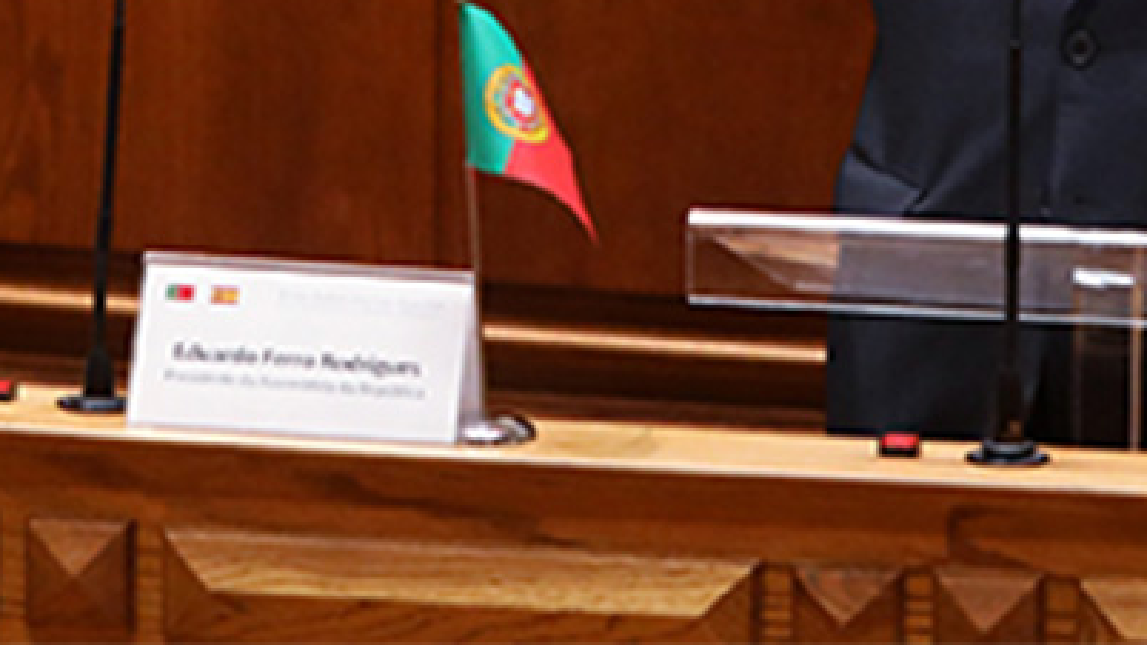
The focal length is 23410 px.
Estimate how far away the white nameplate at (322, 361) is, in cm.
1837.2
